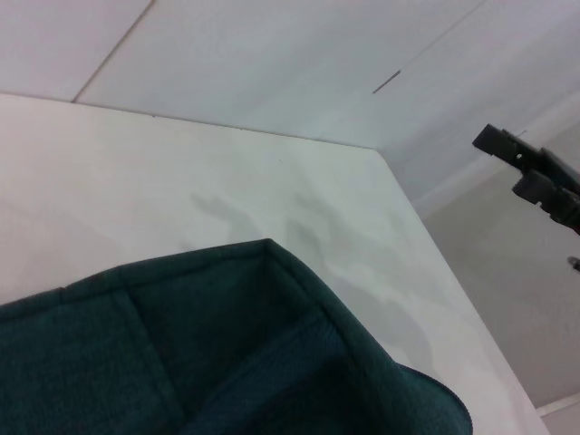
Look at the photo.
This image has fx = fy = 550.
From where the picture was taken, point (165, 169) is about 485 mm away.
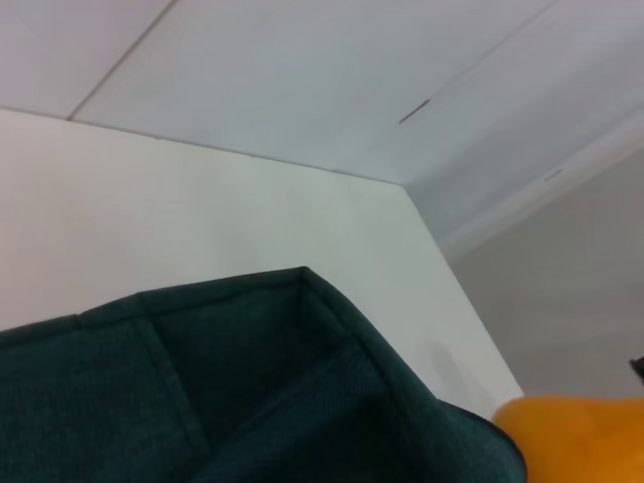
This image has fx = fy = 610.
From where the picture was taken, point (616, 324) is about 1408 mm away.
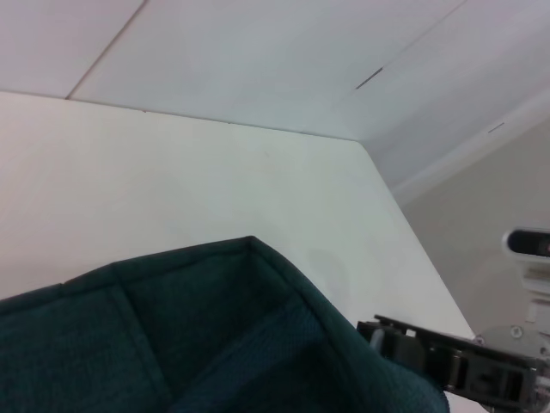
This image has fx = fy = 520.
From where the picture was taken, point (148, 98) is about 490 mm away.
